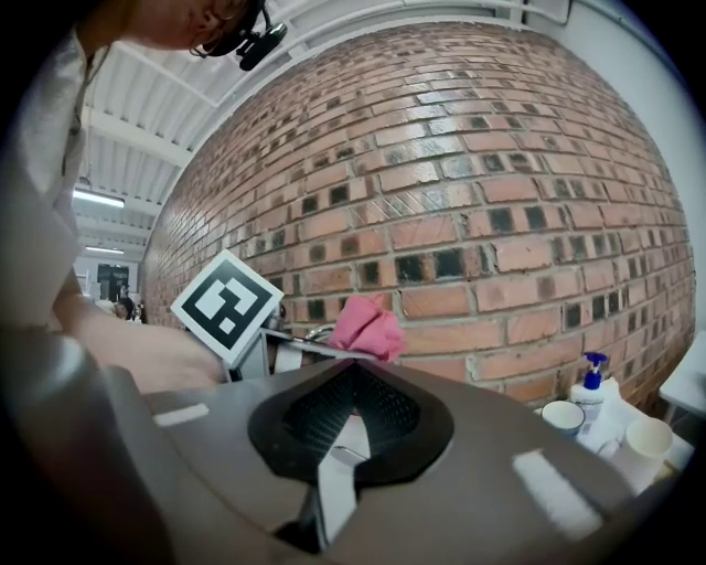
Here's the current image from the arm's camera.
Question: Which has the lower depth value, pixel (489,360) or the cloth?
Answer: the cloth

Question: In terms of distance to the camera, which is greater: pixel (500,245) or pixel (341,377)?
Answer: pixel (500,245)

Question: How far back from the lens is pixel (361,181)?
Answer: 322 mm

